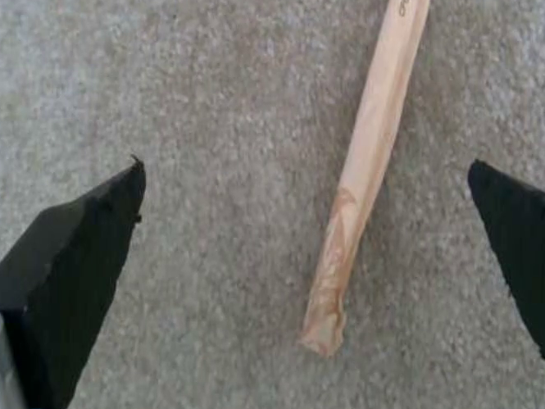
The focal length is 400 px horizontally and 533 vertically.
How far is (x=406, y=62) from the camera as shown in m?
0.158

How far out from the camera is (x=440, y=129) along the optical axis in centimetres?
16.6

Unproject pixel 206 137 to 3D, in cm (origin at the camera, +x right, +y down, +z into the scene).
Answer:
(-3.1, -2.4, 18.7)

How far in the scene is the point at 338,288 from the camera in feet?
0.505

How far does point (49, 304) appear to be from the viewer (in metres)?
0.075

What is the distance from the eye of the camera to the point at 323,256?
157 mm

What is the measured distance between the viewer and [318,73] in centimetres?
17.9

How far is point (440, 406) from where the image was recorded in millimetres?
157

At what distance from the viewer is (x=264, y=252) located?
0.176 metres

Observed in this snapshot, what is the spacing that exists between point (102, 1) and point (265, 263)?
0.136m

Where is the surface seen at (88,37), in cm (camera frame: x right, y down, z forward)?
(-9.6, -6.6, 20.6)

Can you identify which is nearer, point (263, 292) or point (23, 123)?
point (263, 292)

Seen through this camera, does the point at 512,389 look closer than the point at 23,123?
Yes

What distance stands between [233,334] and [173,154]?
6.9 centimetres

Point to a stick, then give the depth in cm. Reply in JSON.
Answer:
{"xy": [379, 105], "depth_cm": 15.5}

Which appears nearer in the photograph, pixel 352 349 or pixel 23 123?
pixel 352 349

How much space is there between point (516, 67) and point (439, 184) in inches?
1.94

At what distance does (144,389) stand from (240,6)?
0.461 ft
